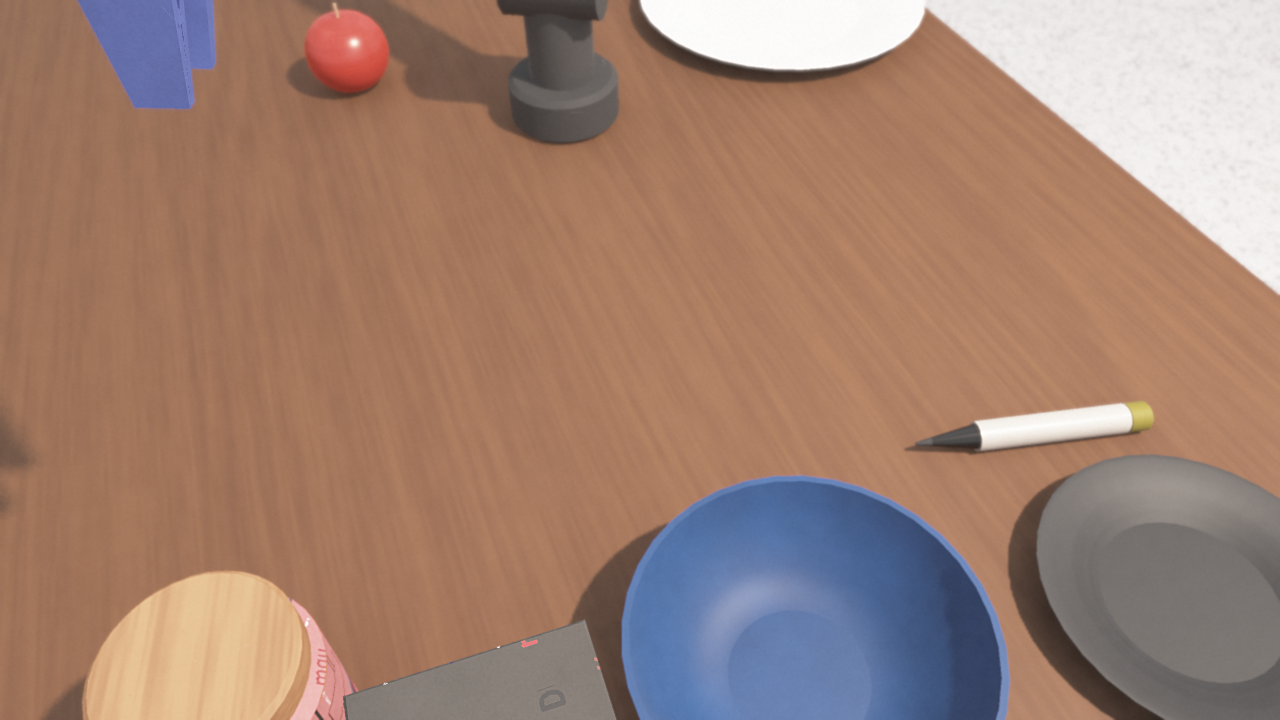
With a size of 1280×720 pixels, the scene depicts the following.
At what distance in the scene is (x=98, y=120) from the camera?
686 millimetres

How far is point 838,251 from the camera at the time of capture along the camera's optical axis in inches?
22.89

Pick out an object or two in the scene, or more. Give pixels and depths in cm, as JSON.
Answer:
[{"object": "marker", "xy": [1047, 427], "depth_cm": 47.0}]

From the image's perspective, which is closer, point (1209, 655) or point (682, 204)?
point (1209, 655)

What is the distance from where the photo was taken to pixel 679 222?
0.602 meters

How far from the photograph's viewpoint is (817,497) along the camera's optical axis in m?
0.415

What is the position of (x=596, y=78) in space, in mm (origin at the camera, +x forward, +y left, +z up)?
(653, 31, 201)

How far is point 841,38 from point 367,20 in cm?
37.2

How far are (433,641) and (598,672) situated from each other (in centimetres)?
21.0

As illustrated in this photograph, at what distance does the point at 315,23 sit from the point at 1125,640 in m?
0.647

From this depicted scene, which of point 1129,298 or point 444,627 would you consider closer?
point 444,627

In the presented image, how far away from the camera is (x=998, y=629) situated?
1.196ft

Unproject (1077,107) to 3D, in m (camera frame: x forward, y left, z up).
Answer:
(2.203, -1.055, 0.609)

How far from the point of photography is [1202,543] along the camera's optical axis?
437mm

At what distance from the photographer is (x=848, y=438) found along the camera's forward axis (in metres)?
0.485

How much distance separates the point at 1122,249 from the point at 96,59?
786 mm

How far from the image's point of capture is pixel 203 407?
0.503 meters

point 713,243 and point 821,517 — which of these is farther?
point 713,243
